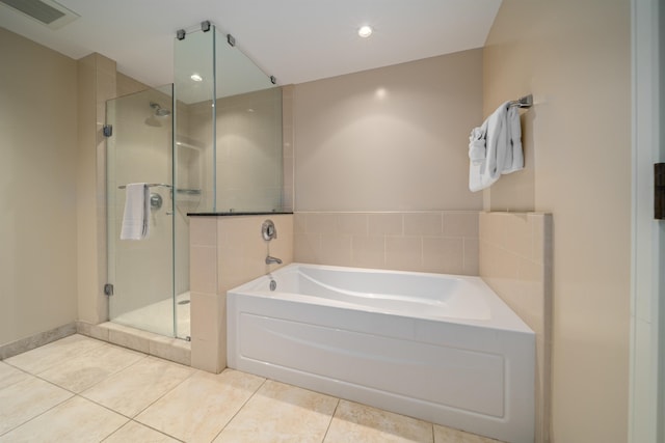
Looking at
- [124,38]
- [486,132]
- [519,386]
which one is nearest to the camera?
[519,386]

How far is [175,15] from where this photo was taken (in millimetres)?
1567

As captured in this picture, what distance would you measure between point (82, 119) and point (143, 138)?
43 cm

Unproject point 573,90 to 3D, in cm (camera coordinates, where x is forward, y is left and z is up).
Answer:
(87, -88, 48)

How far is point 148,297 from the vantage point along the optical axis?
2158 millimetres

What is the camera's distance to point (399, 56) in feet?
6.44

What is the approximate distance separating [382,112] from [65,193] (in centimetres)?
277

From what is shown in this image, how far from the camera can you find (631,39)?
2.10ft

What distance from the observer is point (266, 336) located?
1443mm

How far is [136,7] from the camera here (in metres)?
1.51

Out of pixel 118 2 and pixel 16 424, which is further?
pixel 118 2

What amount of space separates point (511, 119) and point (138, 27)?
2.48 m

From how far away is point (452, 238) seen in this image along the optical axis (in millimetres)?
1936

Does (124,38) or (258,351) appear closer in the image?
(258,351)

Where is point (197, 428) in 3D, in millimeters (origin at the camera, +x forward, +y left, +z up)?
(1101, 619, -957)

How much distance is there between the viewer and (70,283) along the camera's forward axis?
203 centimetres

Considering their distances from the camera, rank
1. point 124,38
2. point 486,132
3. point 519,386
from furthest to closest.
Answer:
point 124,38 → point 486,132 → point 519,386

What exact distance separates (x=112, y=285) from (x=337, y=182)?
7.10 feet

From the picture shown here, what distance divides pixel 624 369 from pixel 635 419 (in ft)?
0.37

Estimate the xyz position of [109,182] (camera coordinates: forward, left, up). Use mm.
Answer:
(2086, 1945, 345)

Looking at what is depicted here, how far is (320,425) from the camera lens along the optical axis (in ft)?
3.68

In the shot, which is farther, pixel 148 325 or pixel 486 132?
pixel 148 325

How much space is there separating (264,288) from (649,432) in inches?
67.2
